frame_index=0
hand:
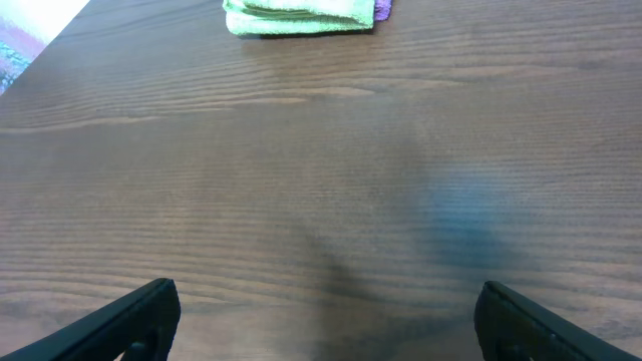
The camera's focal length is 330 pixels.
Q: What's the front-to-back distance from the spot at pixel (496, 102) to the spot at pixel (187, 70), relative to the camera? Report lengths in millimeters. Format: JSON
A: {"value_mm": 124}
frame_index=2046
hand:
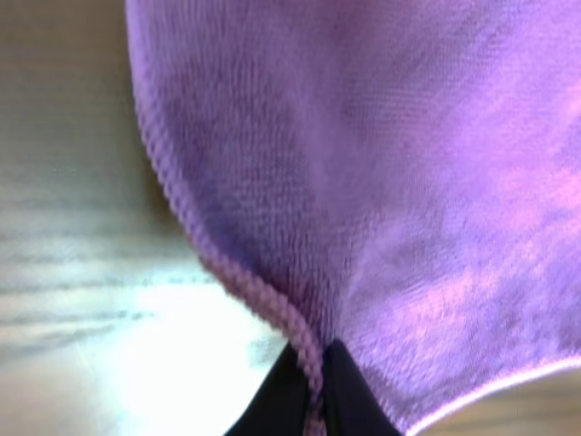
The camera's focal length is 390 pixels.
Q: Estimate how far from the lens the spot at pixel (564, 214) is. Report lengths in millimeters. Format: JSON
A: {"value_mm": 143}
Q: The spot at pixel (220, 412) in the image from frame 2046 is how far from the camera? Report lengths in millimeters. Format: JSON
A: {"value_mm": 140}
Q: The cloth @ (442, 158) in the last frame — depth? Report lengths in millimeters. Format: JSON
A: {"value_mm": 124}
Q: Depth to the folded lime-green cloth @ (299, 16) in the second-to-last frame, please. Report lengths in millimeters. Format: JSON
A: {"value_mm": 325}
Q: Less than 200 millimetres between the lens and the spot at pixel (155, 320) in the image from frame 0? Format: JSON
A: {"value": true}
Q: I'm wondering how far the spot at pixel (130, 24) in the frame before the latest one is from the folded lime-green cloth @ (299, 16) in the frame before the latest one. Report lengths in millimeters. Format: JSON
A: {"value_mm": 317}
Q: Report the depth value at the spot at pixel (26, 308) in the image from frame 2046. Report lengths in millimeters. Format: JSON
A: {"value_mm": 116}
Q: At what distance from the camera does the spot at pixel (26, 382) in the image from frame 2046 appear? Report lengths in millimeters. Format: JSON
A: {"value_mm": 122}
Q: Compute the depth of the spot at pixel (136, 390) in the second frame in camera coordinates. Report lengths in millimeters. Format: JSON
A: {"value_mm": 131}
